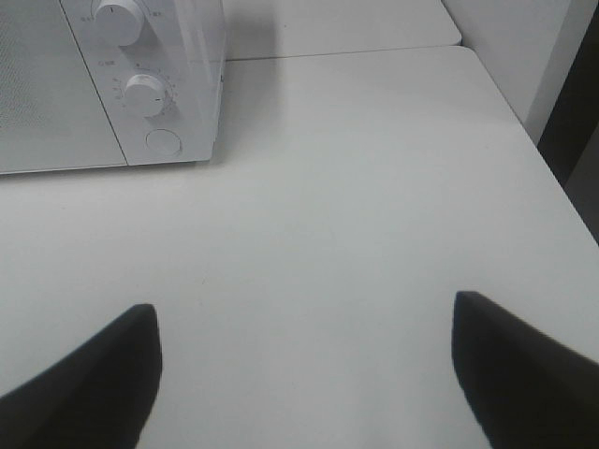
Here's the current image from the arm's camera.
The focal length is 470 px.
Question: If the gripper was sweeping rightward in the camera view to line up with the timer knob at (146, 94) and stopped now, which describes its error, stopped short or overshot?
Answer: overshot

Question: If you cut the photo in half but wanted to keep the timer knob, which half would you keep, right or left?
Answer: left

